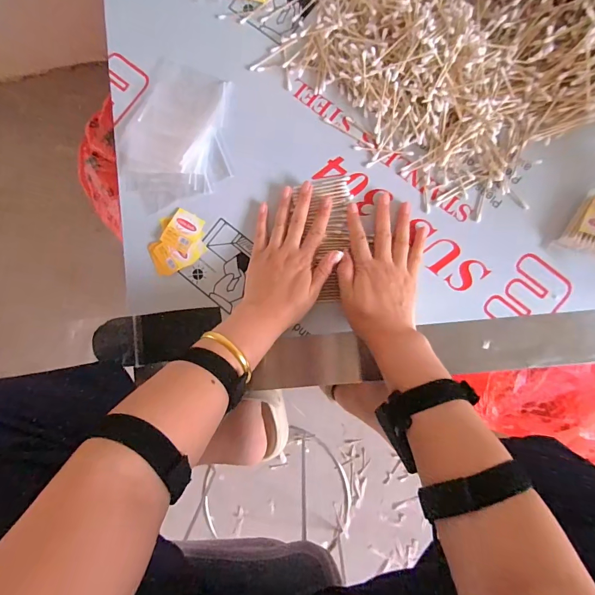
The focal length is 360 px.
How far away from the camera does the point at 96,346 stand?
45.2 centimetres

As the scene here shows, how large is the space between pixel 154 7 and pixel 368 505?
1058 millimetres

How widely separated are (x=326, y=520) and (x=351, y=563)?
0.345ft

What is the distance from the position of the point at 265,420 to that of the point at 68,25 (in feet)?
3.835

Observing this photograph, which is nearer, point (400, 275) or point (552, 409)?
point (400, 275)

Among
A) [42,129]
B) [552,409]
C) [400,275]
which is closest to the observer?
[400,275]

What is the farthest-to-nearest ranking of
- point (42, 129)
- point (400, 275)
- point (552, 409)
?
point (42, 129), point (552, 409), point (400, 275)

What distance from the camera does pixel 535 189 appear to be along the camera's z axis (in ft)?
1.445

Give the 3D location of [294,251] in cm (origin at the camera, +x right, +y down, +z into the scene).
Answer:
(-0.4, -5.6, 43.2)

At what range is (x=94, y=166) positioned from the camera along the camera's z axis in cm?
78.1

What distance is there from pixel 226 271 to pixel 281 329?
0.115 meters

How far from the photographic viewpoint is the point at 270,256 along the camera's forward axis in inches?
16.93

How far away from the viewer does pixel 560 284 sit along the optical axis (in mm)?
447

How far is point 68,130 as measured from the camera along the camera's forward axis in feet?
3.310

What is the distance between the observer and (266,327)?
1.269 feet

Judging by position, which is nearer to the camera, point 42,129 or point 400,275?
point 400,275

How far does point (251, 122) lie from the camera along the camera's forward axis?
0.451 metres

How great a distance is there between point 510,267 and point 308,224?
250 mm

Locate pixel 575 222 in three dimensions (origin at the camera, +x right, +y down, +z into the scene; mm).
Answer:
(320, -88, 435)

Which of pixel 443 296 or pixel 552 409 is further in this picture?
pixel 552 409

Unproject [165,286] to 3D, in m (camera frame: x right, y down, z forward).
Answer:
(-0.170, -0.015, 0.457)

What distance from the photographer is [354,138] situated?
453 mm

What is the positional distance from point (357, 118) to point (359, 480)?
81.4 cm
